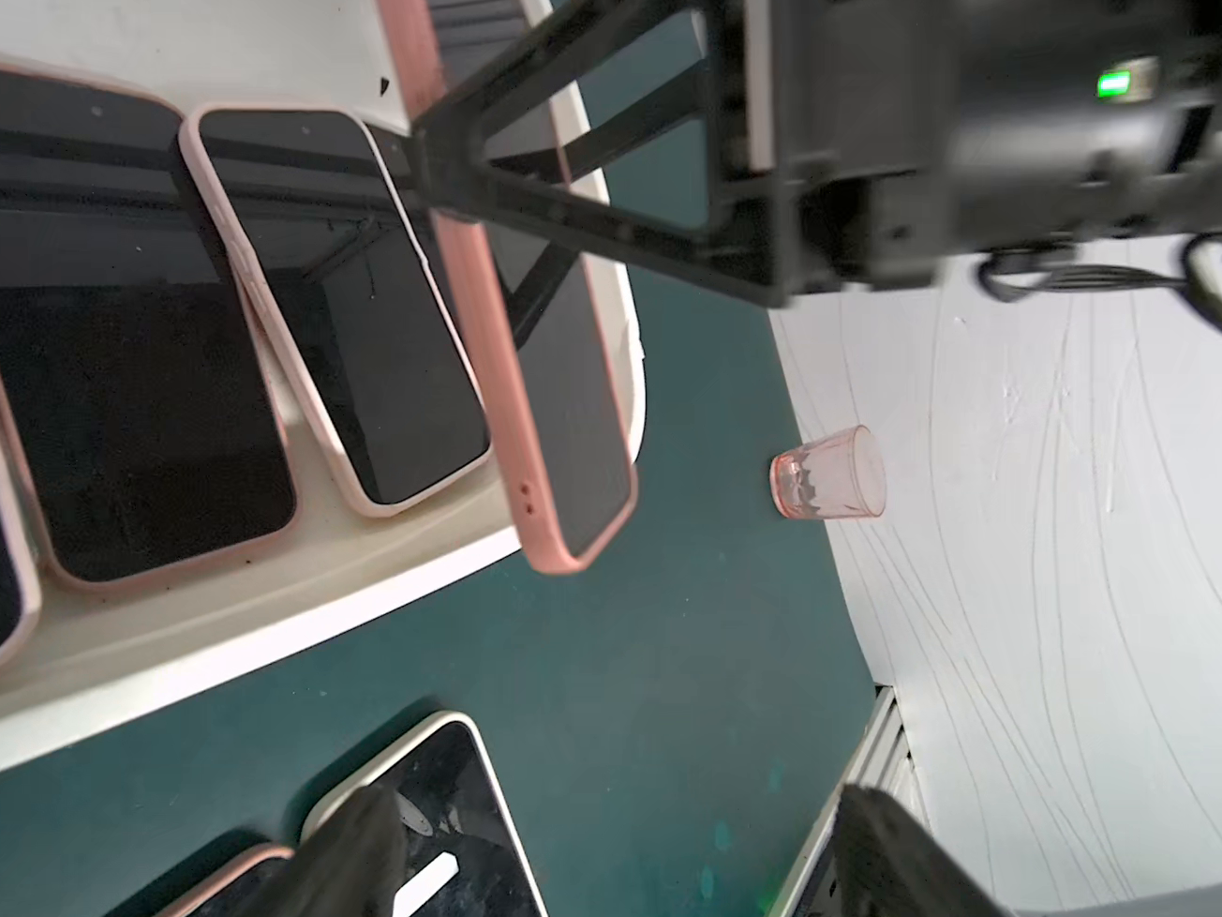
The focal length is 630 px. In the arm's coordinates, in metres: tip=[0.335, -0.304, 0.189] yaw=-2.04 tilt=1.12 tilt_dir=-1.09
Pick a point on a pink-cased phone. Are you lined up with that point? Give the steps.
Pink-cased phone: at (471, 242)
Going straight down, the gripper lands at: (204, 770)
Error right in the picture ≈ -0.012 m (measured parallel to the ground, though from here the point appears right of the landing spot)
Error up in the picture ≈ 0.112 m
Picture right, in the arm's axes = (cos(yaw), sin(yaw)) = (cos(-2.04), sin(-2.04)) = (-0.452, -0.892)
Picture up, in the arm's axes = (-sin(yaw), cos(yaw)) = (0.892, -0.452)
Move = error right * picture right + error up * picture up = -0.012 * (-0.452, -0.892) + 0.112 * (0.892, -0.452) = (0.105, -0.040) m
New position = tip + move = (0.335, -0.304) + (0.105, -0.040) = (0.440, -0.344) m
Distance to move = sqrt(0.105^2 + (-0.040)^2) = 0.112 m
Lined up (within 0.02 m)? 0.112 >= 0.02, so no
